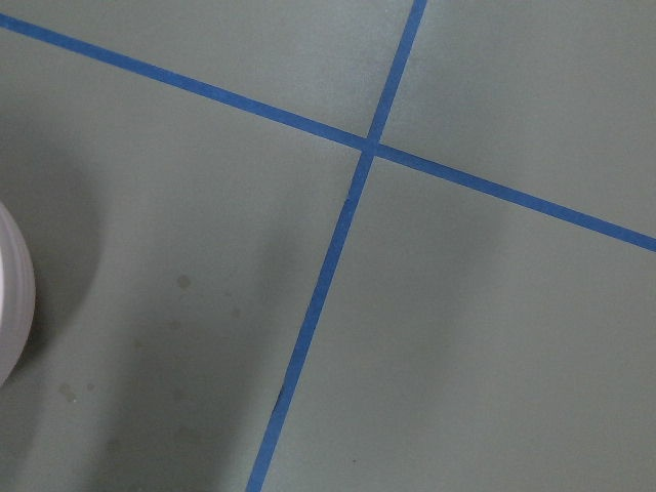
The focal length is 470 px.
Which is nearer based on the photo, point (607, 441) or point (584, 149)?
point (607, 441)

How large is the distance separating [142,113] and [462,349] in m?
0.294

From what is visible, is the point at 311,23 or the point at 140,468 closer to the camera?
the point at 140,468

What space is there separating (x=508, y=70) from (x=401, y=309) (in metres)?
0.208

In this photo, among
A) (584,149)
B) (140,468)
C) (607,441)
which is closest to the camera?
(140,468)

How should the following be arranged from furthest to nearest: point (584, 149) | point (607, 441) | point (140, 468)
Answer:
point (584, 149)
point (607, 441)
point (140, 468)

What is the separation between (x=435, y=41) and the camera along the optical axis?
0.375 meters

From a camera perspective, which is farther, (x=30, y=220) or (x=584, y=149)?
(x=584, y=149)

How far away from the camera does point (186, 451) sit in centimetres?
32.6

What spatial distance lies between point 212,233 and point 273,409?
13.3 cm

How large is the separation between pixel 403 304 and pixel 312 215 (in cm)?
9.4

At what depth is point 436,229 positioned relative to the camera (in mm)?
357

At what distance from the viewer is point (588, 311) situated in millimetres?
357

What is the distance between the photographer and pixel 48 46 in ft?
1.162

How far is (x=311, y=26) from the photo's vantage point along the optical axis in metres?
0.370

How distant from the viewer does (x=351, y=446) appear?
0.334 m

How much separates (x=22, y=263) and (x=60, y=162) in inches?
4.19

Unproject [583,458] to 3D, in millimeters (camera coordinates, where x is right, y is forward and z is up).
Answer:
(185, 343, -156)

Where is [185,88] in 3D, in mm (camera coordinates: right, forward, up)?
(-109, 357, 117)

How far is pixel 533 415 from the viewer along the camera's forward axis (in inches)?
13.57

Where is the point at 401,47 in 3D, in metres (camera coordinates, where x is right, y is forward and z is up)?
(0.057, 0.372, 0.155)

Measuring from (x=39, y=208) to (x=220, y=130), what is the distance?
0.462ft

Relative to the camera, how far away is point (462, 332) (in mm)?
349
